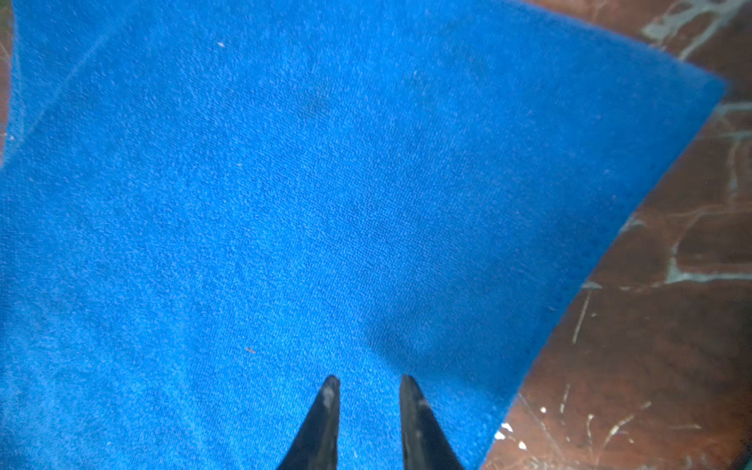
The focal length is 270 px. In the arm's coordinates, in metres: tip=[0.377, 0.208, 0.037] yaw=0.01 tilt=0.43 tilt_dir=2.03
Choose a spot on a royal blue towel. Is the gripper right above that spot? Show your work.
Royal blue towel: at (304, 191)
Where the gripper would land: (373, 354)
Error right in the image ≈ -0.029 m
Error up in the image ≈ 0.066 m
Image right, in the arm's axes = (cos(yaw), sin(yaw)) = (cos(0.01), sin(0.01)) = (1.000, 0.010)
Image up, in the arm's axes = (-sin(yaw), cos(yaw)) = (-0.010, 1.000)
Move = error right × image right + error up × image up = -0.029 × (1.000, 0.010) + 0.066 × (-0.010, 1.000) = (-0.030, 0.066) m
New position = tip + move = (0.377, 0.208) + (-0.030, 0.066) = (0.347, 0.274) m
Length of the move = √((-0.030)² + 0.066²) = 0.072 m
Lined up (within 0.02 m)? 0.072 ≥ 0.02, so no
